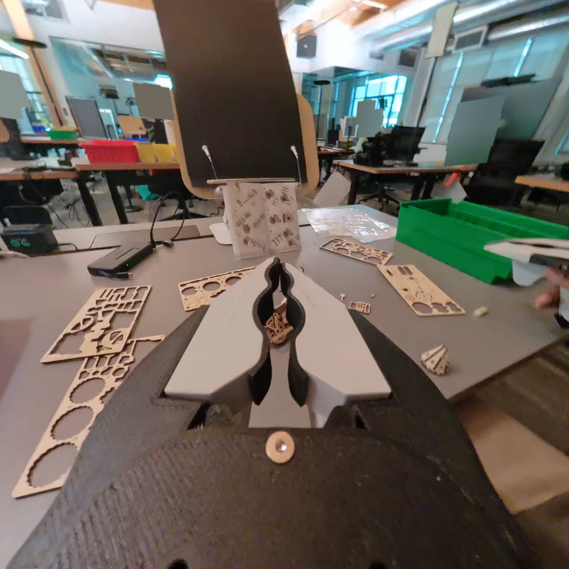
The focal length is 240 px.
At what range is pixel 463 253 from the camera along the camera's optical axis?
53.2 centimetres

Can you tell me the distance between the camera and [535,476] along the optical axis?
282 mm

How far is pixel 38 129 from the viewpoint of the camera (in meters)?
3.609

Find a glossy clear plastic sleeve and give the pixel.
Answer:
[348, 221]

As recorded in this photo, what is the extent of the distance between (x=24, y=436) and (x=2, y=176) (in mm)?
1754

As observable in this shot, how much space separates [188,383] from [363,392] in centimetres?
4.8

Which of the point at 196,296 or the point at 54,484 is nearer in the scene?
the point at 54,484

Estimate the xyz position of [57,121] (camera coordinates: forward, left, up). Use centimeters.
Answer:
(417.1, 397.4, 284.0)

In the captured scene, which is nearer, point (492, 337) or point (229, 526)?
point (229, 526)

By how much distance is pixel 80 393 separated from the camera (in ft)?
0.869

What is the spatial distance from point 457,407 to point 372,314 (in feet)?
0.570

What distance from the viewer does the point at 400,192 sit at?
187.63 inches

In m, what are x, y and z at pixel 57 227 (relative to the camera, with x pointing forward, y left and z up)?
(2.422, 2.299, 0.582)

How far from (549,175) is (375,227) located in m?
1.704

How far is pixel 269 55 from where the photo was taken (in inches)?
22.46

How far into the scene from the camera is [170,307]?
399 millimetres

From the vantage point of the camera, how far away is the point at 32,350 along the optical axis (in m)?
0.311

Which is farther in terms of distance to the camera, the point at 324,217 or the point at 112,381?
the point at 324,217
